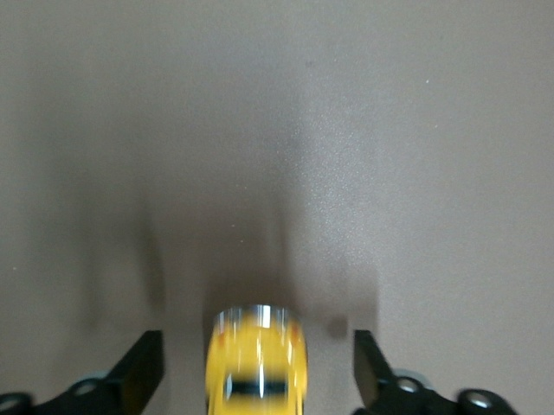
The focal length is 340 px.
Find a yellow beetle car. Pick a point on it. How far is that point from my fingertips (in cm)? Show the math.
Where the fingertips would meet: at (258, 337), depth: about 16.4 cm
Yellow beetle car: at (256, 365), depth: about 12.4 cm
Forward = object depth - fingertip depth = 12.4 - 16.4 = -4.0 cm
Right of the fingertips: about 0.2 cm
Down from the fingertips: about -0.5 cm
Total distance = sqrt(forward^2 + right^2 + down^2) = sqrt((-4.0)^2 + 0.2^2 + (-0.5)^2) = 4.0 cm
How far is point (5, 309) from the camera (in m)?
0.15
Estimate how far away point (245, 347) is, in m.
0.13
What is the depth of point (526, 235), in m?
0.16
